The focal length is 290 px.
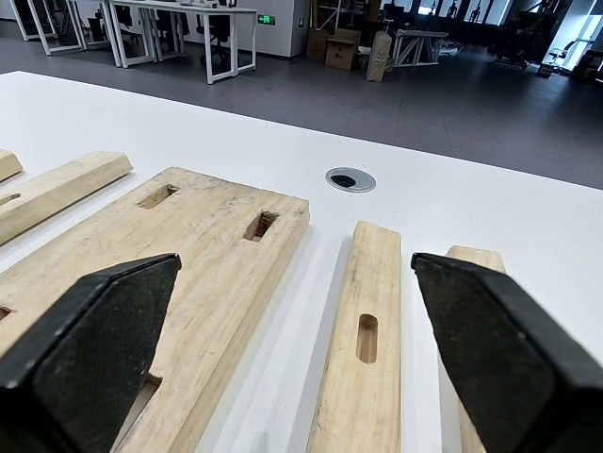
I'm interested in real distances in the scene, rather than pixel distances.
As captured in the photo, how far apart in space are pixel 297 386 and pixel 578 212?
376 mm

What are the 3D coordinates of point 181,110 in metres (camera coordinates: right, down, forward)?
(-0.187, -0.213, 0.456)

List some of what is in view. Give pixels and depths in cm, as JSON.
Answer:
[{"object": "leg", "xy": [363, 369], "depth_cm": 14.3}]

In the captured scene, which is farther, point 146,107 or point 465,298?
point 146,107

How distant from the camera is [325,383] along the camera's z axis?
0.448 feet

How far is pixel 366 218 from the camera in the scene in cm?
28.0

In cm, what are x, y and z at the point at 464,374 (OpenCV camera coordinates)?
(4.0, 3.1, 6.9)

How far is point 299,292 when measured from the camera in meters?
0.20

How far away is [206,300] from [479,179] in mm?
365

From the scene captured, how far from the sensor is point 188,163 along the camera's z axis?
0.33 meters

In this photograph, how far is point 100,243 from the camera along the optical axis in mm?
185

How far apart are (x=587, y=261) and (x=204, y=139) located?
43.9 centimetres

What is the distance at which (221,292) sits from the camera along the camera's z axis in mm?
165

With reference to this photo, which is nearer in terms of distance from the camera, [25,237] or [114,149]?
[25,237]

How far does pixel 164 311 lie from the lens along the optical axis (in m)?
0.09

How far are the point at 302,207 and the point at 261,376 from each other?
13.4 centimetres

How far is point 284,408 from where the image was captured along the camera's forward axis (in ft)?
0.48

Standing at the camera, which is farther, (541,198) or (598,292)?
(541,198)
